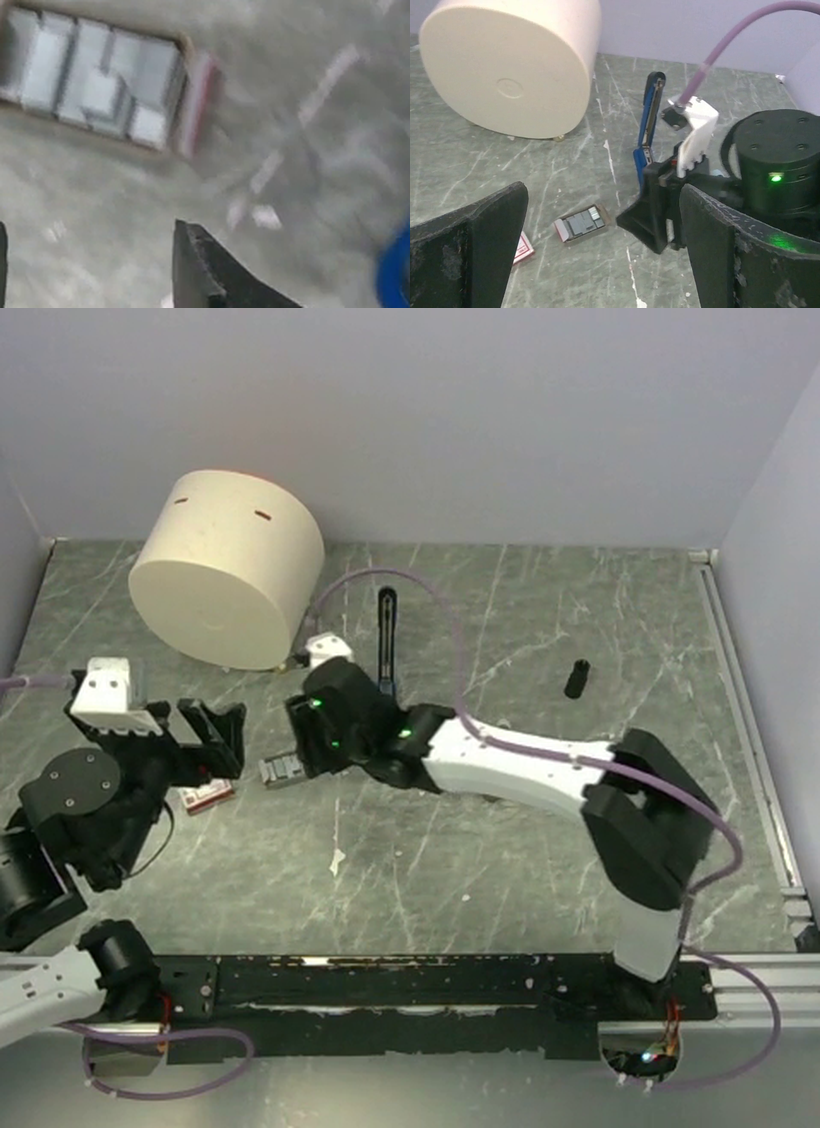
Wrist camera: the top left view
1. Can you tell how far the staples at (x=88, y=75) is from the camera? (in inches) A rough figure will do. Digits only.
9
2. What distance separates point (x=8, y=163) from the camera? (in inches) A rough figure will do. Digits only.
10
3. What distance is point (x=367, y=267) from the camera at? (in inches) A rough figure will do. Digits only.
9
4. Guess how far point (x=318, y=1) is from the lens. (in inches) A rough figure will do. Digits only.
9
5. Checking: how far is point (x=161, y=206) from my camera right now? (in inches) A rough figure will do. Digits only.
10
